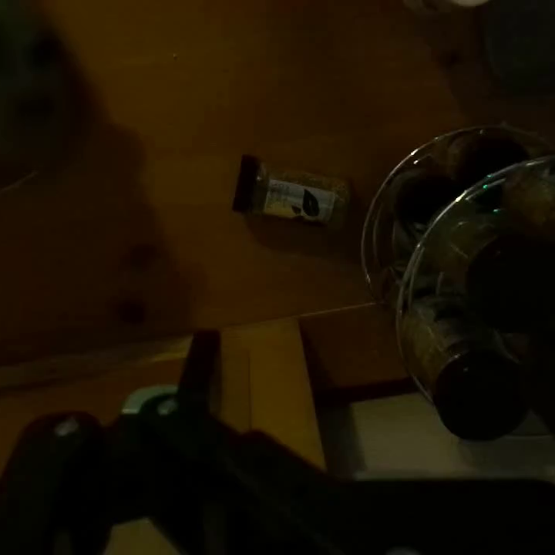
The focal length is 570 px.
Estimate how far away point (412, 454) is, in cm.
49.3
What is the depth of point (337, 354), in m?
0.530
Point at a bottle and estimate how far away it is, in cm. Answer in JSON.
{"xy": [466, 375], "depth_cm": 27.9}
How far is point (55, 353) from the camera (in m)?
0.521
